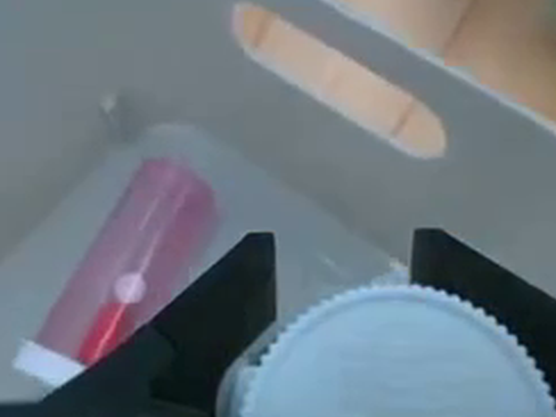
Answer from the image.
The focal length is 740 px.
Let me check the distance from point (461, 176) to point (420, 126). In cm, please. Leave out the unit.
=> 6.9
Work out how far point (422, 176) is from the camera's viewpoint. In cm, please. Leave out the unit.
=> 16.9
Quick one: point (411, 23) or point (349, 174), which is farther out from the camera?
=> point (411, 23)
